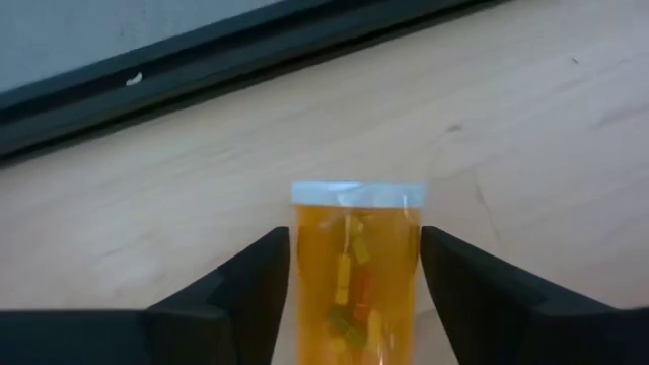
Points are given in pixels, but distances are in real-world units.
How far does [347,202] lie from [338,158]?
0.019 meters

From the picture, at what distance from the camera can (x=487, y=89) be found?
133 millimetres

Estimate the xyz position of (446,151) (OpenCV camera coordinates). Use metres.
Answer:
(0.048, -0.014, 0.131)

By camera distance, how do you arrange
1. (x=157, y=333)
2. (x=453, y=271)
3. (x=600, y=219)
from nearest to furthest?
(x=157, y=333) → (x=453, y=271) → (x=600, y=219)

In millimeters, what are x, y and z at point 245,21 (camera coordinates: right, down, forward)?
(-29, -58, 116)

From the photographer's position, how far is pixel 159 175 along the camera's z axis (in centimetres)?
13.2

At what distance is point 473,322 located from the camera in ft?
0.249

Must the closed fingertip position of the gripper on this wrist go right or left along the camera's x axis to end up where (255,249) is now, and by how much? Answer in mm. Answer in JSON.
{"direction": "left", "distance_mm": 29}

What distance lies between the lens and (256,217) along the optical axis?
0.131 metres

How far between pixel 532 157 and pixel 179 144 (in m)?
0.143

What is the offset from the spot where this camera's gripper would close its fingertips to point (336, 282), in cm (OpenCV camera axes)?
(-0.7, 1.7, 1.1)

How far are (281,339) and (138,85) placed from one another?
0.109 m

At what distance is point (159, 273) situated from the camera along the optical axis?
129 mm

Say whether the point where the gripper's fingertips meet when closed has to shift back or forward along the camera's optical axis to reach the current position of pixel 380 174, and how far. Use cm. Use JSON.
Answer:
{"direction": "forward", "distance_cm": 2.1}

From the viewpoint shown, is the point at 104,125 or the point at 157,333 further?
the point at 104,125

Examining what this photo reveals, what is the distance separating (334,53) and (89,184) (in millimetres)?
113

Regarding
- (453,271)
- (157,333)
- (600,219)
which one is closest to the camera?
(157,333)

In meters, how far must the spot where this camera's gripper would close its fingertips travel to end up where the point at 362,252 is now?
0.012

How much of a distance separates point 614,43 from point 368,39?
0.101 metres

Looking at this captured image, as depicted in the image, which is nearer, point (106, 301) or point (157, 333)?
point (157, 333)

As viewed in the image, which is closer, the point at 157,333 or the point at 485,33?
the point at 157,333

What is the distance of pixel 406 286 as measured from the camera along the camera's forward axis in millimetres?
123

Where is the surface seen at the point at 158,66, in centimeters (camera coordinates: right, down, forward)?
(-6.2, -4.3, 11.9)

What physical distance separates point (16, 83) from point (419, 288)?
0.184m

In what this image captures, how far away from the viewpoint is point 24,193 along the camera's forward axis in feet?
0.435

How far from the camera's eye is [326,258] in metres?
0.121

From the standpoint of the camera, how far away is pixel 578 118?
5.19 inches
